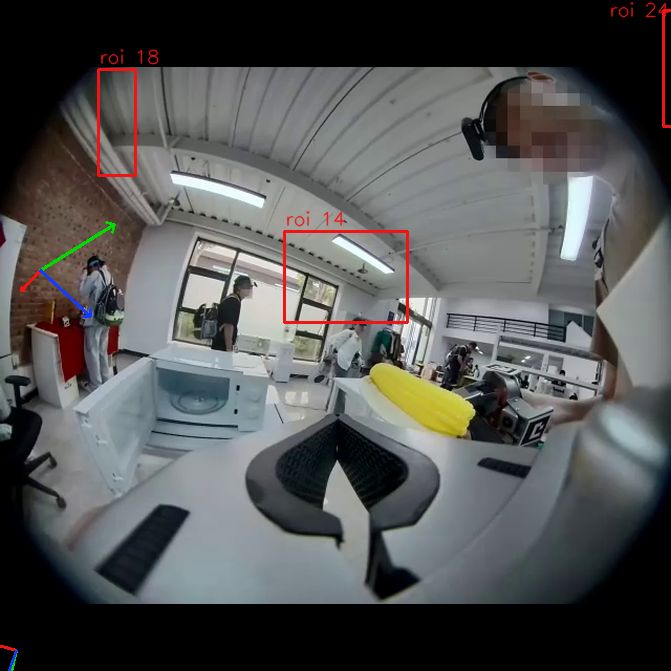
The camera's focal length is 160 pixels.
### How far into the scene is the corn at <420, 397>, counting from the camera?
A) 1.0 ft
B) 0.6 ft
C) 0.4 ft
B

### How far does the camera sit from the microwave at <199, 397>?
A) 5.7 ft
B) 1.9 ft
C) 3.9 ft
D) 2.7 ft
B

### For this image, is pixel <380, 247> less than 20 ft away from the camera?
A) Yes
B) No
A

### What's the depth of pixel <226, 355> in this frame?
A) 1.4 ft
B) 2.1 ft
B

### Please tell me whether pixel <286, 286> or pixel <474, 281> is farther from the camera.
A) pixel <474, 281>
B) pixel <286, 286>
B

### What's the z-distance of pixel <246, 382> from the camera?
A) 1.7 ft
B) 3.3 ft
A

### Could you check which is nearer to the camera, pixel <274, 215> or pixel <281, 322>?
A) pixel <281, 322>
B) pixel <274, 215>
B

